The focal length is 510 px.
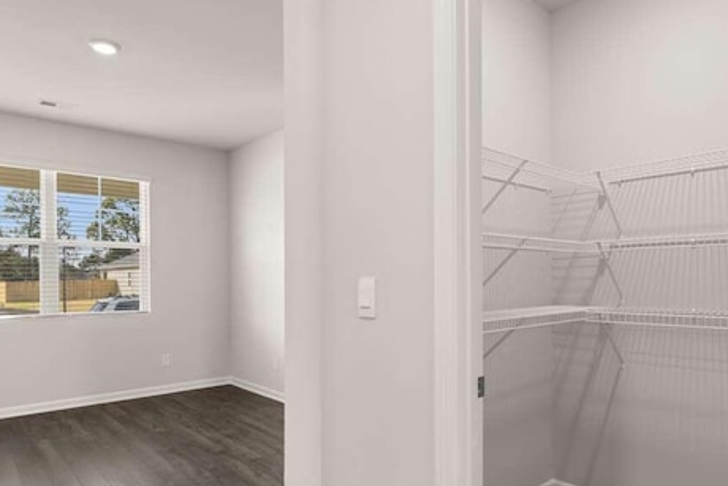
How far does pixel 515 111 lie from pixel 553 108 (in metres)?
0.40

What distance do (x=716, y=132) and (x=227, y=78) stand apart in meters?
3.01

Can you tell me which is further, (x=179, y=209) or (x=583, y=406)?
(x=179, y=209)

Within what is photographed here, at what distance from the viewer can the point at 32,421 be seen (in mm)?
4155

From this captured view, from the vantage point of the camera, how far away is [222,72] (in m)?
3.63

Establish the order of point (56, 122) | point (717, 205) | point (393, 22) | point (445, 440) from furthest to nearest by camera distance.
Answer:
point (56, 122), point (717, 205), point (393, 22), point (445, 440)

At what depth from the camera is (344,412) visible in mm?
1616

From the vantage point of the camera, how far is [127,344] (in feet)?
16.4

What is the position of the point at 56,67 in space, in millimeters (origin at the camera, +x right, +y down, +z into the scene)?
(-2067, -1170, 3507)

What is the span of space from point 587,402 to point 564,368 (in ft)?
0.70

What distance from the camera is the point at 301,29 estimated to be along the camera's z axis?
175 centimetres

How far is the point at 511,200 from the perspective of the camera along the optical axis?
2.57 meters

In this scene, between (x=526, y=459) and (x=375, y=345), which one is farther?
(x=526, y=459)

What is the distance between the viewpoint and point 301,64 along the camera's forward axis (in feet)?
5.72

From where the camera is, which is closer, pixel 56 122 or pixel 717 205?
pixel 717 205

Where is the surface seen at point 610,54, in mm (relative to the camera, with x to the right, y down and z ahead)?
(1262, -958, 2683)

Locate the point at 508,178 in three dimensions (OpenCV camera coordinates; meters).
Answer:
(0.71, -0.31, 2.54)

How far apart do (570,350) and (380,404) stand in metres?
1.65

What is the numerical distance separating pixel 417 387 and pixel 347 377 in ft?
1.00

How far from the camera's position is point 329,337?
1686mm

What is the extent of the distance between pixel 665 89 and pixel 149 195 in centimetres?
455

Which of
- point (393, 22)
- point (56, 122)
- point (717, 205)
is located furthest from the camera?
point (56, 122)

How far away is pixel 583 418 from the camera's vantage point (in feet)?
8.71
